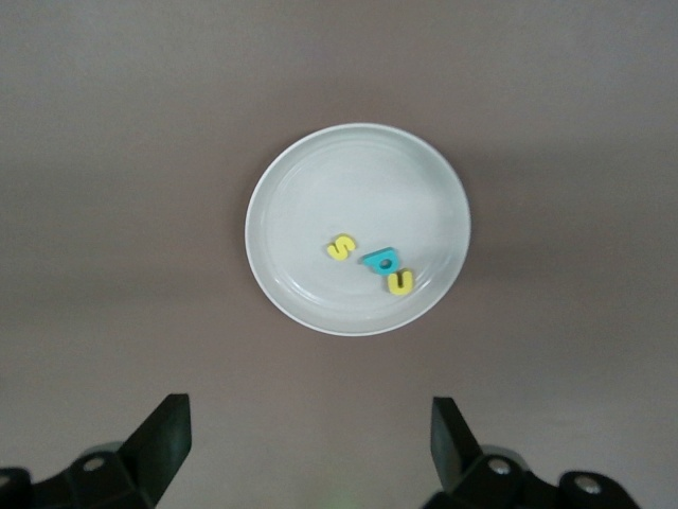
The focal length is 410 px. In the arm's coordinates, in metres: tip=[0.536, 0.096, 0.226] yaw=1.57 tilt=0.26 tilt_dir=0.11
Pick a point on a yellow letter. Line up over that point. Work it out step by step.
Yellow letter: pixel (342, 246)
Going straight down, the gripper lands at: (319, 230)
Gap right in the image: about 0.021 m
Gap up in the image: about -0.015 m
Image right, in the arm's axes = (cos(yaw), sin(yaw)) = (cos(1.57), sin(1.57)) = (0.001, 1.000)
Image up, in the arm's axes = (-sin(yaw), cos(yaw)) = (-1.000, 0.001)
Move = gap right * image right + gap up * image up = 0.021 * (0.001, 1.000) + (-0.015) * (-1.000, 0.001) = (0.015, 0.021) m
New position = tip + move = (0.536, 0.096) + (0.015, 0.021) = (0.551, 0.117) m
Distance to move = sqrt(0.015^2 + 0.021^2) = 0.026 m
Already lined up (within 0.02 m)? 0.026 >= 0.02, so no
